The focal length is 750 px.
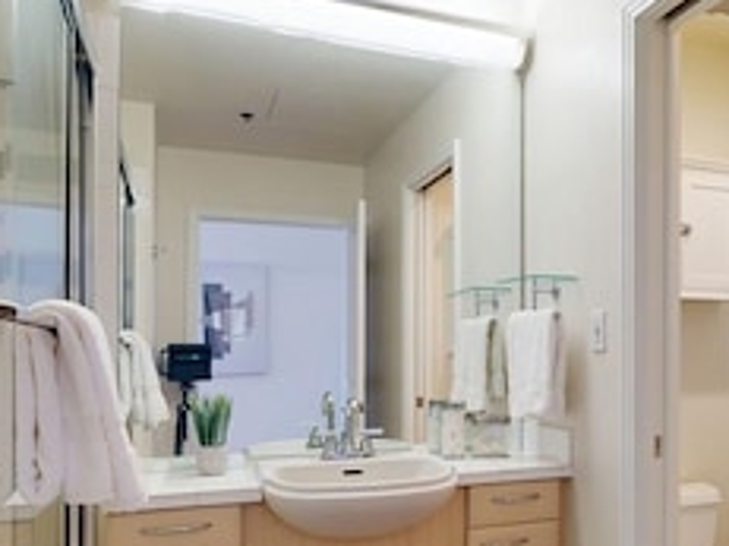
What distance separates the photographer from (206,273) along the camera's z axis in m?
2.31

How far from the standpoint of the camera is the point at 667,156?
66.3 inches

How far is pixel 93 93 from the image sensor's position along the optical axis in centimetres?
224

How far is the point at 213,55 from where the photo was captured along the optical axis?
7.62ft

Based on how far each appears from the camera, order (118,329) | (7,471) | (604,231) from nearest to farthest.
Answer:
(7,471) → (604,231) → (118,329)

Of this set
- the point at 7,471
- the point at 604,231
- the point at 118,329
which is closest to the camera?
the point at 7,471

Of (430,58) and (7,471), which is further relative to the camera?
(430,58)

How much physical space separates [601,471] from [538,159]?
955 millimetres

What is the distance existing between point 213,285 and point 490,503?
39.8 inches

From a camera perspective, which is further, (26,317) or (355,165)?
(355,165)

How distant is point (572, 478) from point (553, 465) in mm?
68

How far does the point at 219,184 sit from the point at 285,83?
0.36 meters

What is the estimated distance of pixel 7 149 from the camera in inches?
58.8

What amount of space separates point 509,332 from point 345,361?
54 cm

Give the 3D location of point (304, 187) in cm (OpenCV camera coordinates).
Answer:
(-14, -24, 240)

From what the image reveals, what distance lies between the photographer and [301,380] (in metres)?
2.34

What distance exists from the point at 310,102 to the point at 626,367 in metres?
1.28

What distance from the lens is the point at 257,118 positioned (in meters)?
2.39

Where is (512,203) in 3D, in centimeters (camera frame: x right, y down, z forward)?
(49, -21, 234)

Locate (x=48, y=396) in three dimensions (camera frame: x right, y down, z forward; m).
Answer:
(-0.47, 0.21, 1.33)

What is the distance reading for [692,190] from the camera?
7.58 ft

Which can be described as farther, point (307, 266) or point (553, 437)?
point (307, 266)

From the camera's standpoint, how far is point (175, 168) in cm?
233
